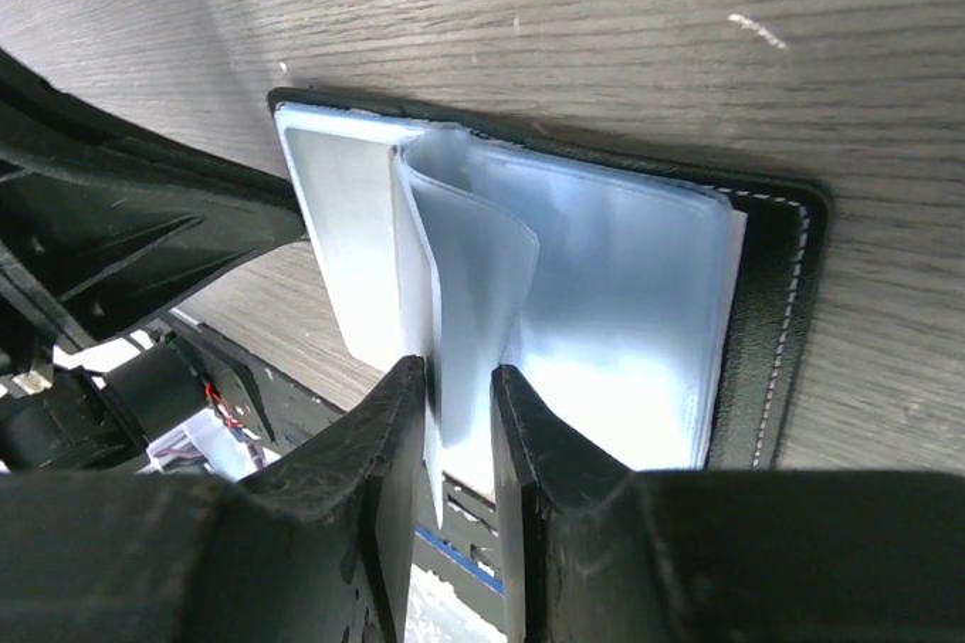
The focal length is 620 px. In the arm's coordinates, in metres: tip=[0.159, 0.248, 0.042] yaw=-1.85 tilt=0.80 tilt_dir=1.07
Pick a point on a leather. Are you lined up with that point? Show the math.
Leather: at (785, 203)
Where the gripper would land, going straight down: (456, 374)
Offset right in the image ≈ 0.049 m
Offset up in the image ≈ 0.058 m
Image right, in the arm's axes = (cos(yaw), sin(yaw)) = (cos(-1.85), sin(-1.85)) = (-0.276, -0.961)
Image up, in the arm's axes = (-sin(yaw), cos(yaw)) = (0.961, -0.276)
Move = offset right × image right + offset up × image up = 0.049 × (-0.276, -0.961) + 0.058 × (0.961, -0.276) = (0.042, -0.063) m
Target = tip + move = (0.159, 0.248) + (0.042, -0.063) = (0.201, 0.185) m
Distance to move = √(0.042² + (-0.063)²) = 0.076 m
Lined up (within 0.02 m)? 0.076 ≥ 0.02, so no
